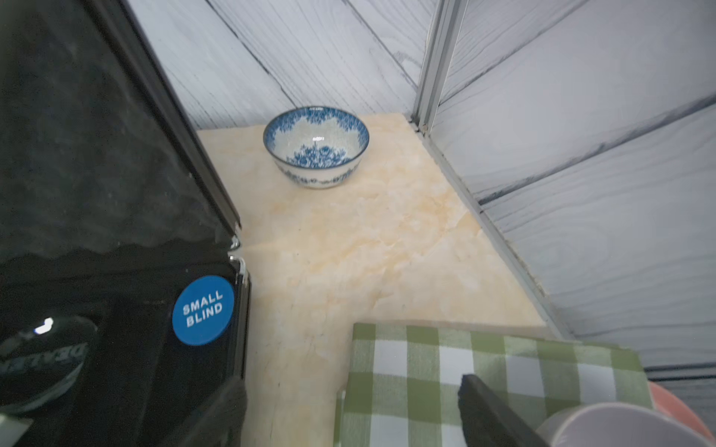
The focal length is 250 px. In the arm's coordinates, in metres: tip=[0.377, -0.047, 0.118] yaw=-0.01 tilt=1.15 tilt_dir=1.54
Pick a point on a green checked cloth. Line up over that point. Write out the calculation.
Green checked cloth: at (464, 359)
Spot straight below the gripper: (349, 413)
Gap right in the picture ≈ 0.086 m
Gap up in the picture ≈ 0.033 m
Picture right, in the arm's axes = (cos(yaw), sin(yaw)) = (cos(-0.01), sin(-0.01)) = (1.000, -0.010)
Picture up, in the arm's axes = (-sin(yaw), cos(yaw)) = (0.010, 1.000)
Move = gap right * picture right + gap up * picture up = 0.086 * (1.000, -0.010) + 0.033 * (0.010, 1.000) = (0.086, 0.032) m
New position = tip + move = (0.377, -0.047) + (0.086, 0.032) = (0.463, -0.015) m
Distance to move = sqrt(0.086^2 + 0.032^2) = 0.092 m
Already lined up (within 0.02 m)? 0.092 >= 0.02, so no
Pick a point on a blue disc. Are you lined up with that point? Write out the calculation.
Blue disc: at (204, 309)
Spot straight below the gripper: (349, 413)
Gap right in the picture ≈ -0.108 m
Gap up in the picture ≈ 0.057 m
Picture right, in the arm's axes = (cos(yaw), sin(yaw)) = (cos(-0.01), sin(-0.01)) = (1.000, -0.010)
Picture up, in the arm's axes = (-sin(yaw), cos(yaw)) = (0.010, 1.000)
Move = gap right * picture right + gap up * picture up = -0.108 * (1.000, -0.010) + 0.057 * (0.010, 1.000) = (-0.107, 0.058) m
New position = tip + move = (0.377, -0.047) + (-0.107, 0.058) = (0.270, 0.011) m
Distance to move = sqrt((-0.107)^2 + 0.058^2) = 0.122 m
Lined up (within 0.02 m)? 0.122 >= 0.02, so no
